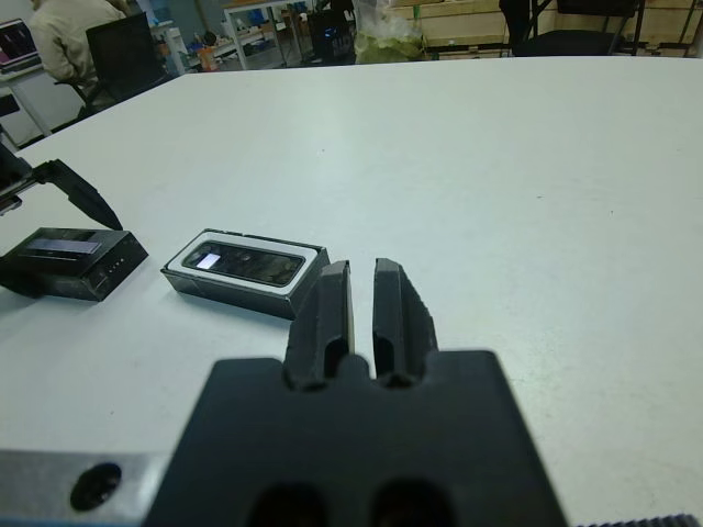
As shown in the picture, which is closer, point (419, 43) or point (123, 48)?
point (123, 48)

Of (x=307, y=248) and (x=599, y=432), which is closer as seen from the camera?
(x=599, y=432)

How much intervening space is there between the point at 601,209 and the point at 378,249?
0.15m

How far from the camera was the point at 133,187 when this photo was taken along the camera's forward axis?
0.37m

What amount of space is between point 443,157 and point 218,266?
0.21 metres

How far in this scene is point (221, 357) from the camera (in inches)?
7.11

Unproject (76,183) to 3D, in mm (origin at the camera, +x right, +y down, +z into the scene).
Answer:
(-223, -76, 250)

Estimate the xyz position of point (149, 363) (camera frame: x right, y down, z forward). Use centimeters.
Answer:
(-12.2, 4.7, 18.7)

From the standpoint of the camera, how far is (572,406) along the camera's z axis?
0.13 metres

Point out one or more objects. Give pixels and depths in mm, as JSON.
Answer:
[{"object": "box", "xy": [247, 267], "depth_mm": 200}, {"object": "lid", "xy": [69, 260], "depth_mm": 236}]

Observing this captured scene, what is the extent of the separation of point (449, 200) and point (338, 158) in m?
0.14

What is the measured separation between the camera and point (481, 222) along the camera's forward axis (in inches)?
8.79

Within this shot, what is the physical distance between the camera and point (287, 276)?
18.8 cm

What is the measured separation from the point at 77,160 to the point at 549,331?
0.63m

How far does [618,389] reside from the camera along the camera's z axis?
0.443 ft

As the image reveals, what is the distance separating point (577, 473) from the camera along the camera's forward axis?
0.386ft

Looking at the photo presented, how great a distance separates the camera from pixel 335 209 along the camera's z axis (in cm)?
26.6

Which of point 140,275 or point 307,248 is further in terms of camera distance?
point 140,275
